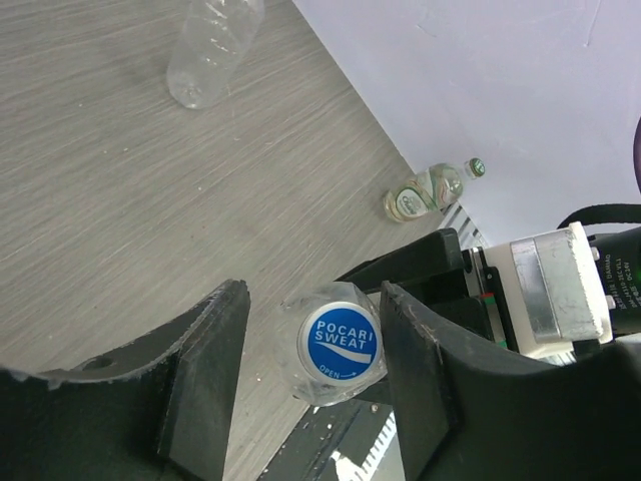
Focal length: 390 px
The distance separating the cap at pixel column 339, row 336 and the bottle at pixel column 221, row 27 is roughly 37.6 centimeters.
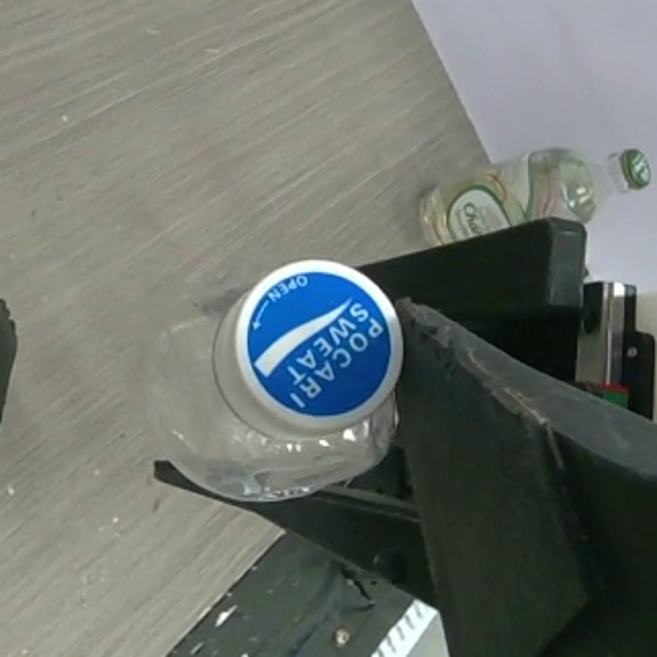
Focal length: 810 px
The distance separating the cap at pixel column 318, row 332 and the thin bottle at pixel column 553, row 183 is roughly 47.8 centimeters.
